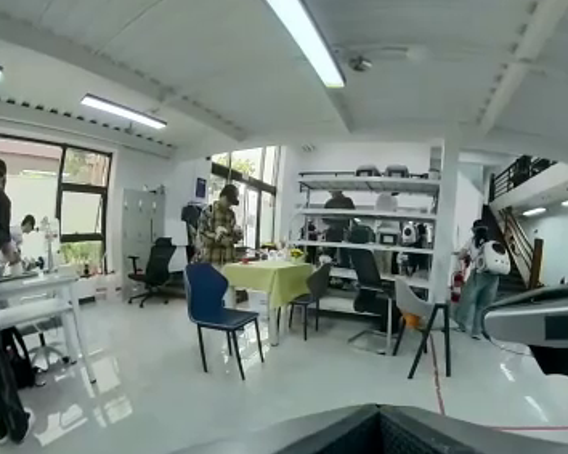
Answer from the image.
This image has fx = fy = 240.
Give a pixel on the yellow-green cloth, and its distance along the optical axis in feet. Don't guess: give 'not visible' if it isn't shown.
[263, 273], 7 feet
